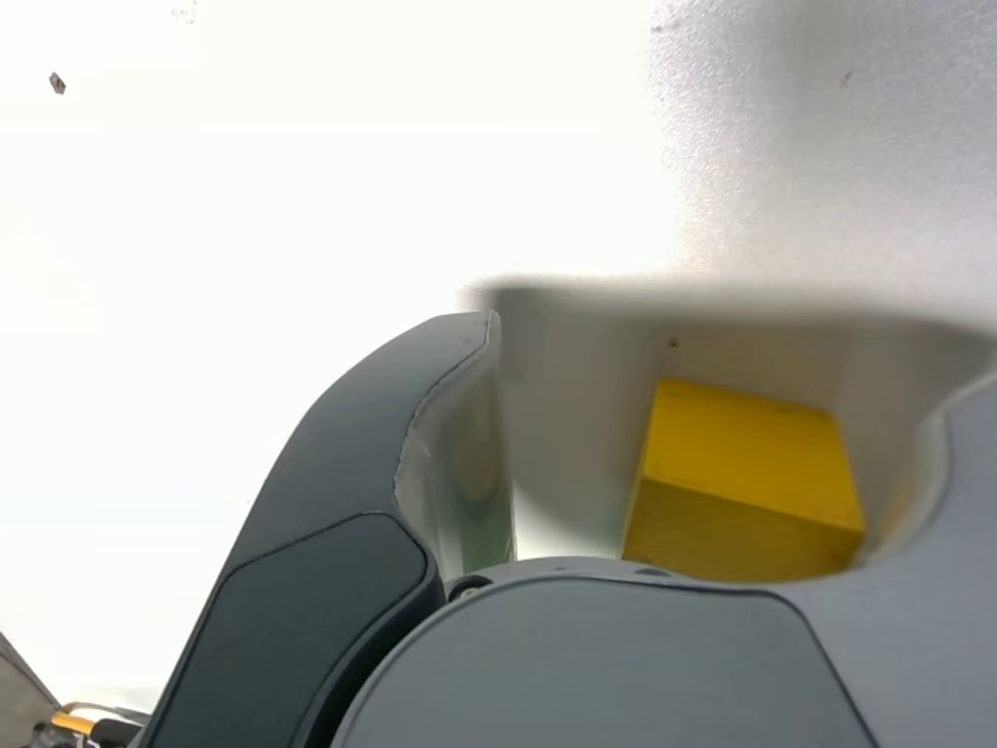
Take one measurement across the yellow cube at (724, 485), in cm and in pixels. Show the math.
Real size ≈ 4.2 cm
Edge pixels: (642, 469), (862, 513)
Apparent size = √((862 - 642)² + (513 - 469)²) = 224 px
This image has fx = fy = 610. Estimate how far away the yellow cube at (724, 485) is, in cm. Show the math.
Depth = focal length · real size / apparent size = 610 · 4.2 / 224 = 11.4 cm
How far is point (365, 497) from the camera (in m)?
0.08
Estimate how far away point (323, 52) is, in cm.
13.3
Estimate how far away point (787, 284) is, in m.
0.13
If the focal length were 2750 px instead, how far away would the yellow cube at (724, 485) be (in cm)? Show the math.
Depth = focal length · real size / apparent size = 2750 · 4.2 / 224 = 51.6 cm
